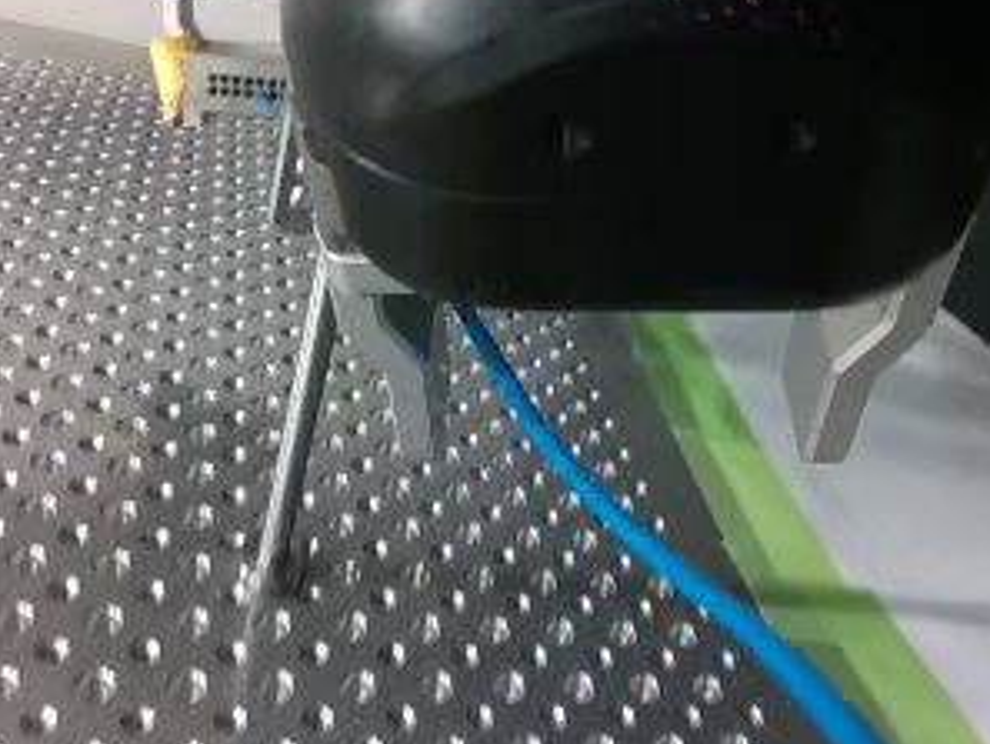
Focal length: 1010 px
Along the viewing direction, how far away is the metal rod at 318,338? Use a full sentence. Relative to the camera, the metal rod at 318,338 sits at a depth of 23.9 centimetres.
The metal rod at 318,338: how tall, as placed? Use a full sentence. The metal rod at 318,338 rises 8.0 centimetres from the table.
